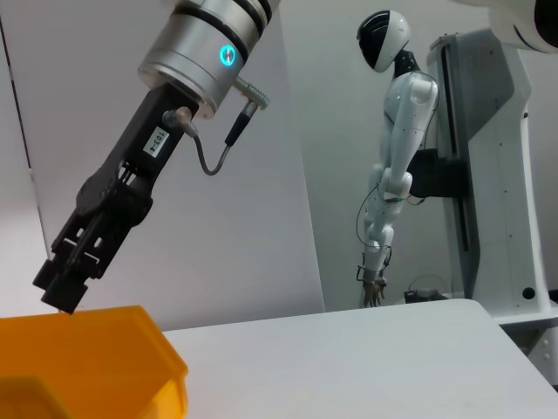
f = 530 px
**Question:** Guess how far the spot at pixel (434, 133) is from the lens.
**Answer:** 1.97 m

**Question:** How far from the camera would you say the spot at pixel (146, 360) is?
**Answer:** 0.47 m

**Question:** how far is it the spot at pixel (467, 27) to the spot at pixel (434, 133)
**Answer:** 0.60 m

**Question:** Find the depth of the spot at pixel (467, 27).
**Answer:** 2.25 m

